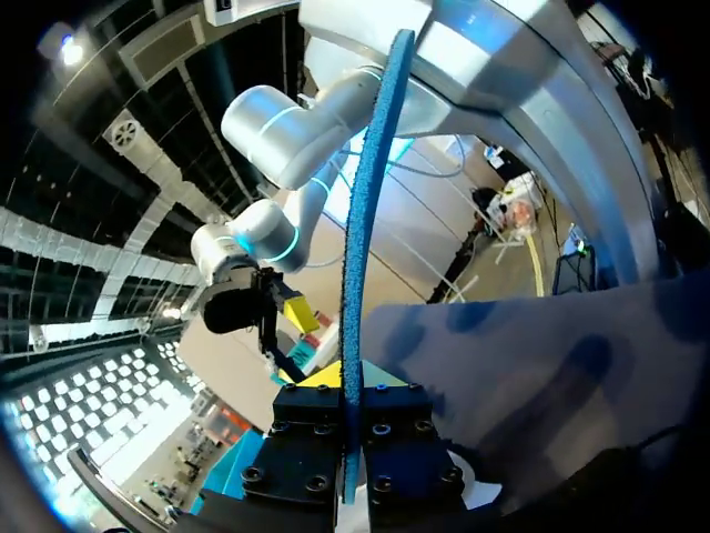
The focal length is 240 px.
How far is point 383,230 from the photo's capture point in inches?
86.61

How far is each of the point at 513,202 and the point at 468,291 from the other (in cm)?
90.2

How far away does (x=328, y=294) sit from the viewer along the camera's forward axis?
2.147m

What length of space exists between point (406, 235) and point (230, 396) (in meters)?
2.669

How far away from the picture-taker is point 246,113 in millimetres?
266

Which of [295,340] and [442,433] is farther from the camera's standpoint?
[295,340]

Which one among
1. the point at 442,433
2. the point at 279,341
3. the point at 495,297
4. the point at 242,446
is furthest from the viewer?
the point at 279,341

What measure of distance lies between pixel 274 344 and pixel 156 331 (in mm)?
8068

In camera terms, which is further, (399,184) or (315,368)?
(399,184)

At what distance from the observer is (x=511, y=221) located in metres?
1.722

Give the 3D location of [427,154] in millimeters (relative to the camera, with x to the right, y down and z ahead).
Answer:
(865, -1364, 2396)

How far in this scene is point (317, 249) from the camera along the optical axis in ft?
7.008

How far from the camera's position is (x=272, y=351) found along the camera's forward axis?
0.990ft

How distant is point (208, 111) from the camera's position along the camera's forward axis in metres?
3.189

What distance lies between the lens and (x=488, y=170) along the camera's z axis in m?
2.183

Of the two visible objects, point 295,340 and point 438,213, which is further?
point 438,213

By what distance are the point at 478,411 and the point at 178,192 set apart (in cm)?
575.3

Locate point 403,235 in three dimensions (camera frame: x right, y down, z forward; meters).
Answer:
(0.506, -0.367, 2.329)

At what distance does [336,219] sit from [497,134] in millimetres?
1760

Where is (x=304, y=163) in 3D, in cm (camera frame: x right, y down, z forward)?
(-7.0, -15.6, 30.8)

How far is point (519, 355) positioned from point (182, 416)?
7637mm

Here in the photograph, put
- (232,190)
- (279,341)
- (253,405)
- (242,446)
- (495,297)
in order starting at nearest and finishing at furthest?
(242,446) → (495,297) → (279,341) → (253,405) → (232,190)

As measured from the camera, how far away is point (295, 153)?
0.967 ft
